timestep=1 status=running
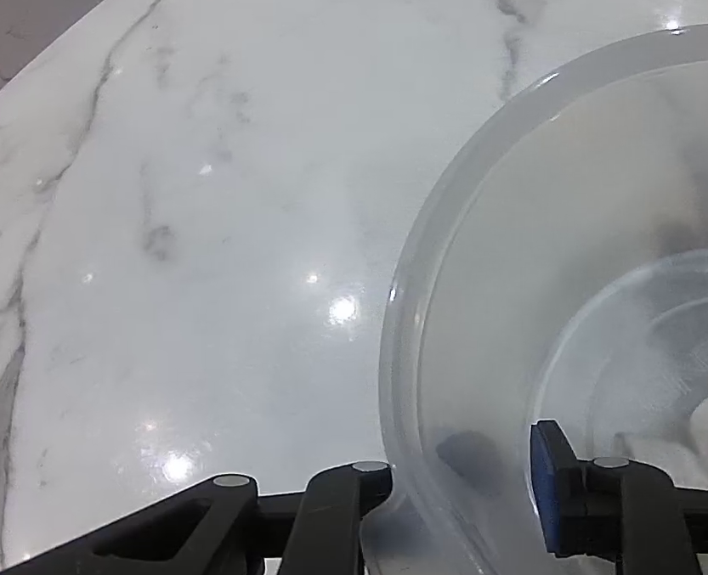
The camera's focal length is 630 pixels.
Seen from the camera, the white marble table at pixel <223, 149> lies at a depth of 10.6 in.
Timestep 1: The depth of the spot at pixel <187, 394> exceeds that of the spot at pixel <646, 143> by 1.6 in.
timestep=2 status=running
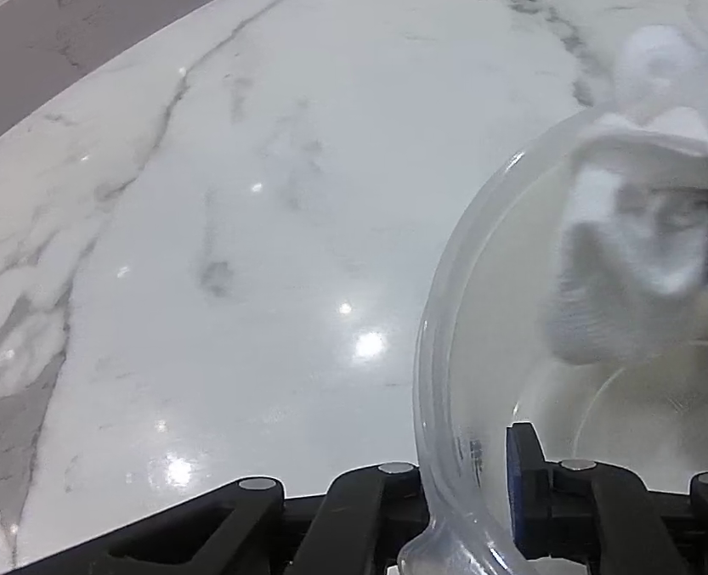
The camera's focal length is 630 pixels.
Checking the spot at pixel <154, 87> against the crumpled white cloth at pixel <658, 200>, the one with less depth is the crumpled white cloth at pixel <658, 200>.
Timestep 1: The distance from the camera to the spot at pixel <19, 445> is 8.9 in.
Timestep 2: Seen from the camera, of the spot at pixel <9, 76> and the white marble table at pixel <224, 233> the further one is the spot at pixel <9, 76>.
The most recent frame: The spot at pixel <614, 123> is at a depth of 4.6 in.
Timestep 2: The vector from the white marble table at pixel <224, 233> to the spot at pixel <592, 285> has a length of 7.4 in.
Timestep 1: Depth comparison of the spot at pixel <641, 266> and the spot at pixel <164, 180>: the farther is the spot at pixel <164, 180>.
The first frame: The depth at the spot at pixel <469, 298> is 6.7 in.
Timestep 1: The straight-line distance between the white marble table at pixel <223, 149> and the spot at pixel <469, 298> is 5.8 in.
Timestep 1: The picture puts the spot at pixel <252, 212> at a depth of 9.6 in.
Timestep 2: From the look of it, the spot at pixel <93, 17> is 45.9 in from the camera.
